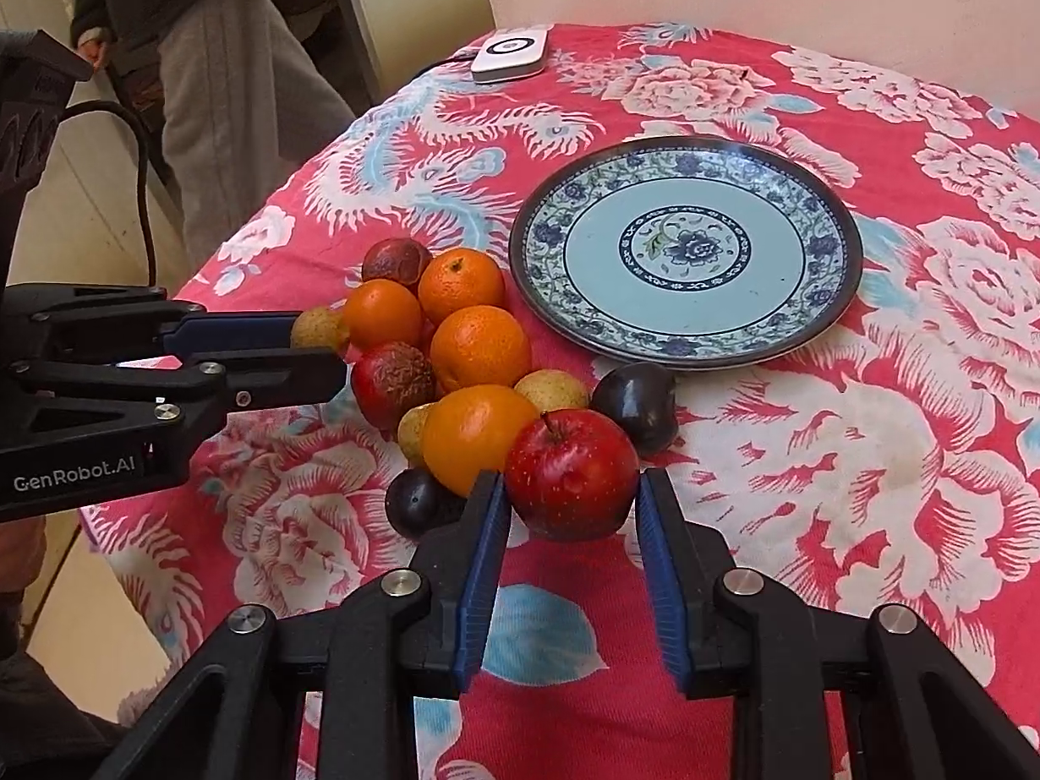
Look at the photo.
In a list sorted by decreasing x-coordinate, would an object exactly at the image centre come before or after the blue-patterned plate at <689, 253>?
After
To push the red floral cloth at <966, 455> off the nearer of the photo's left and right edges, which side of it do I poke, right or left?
Left
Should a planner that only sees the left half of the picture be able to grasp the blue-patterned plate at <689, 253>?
No
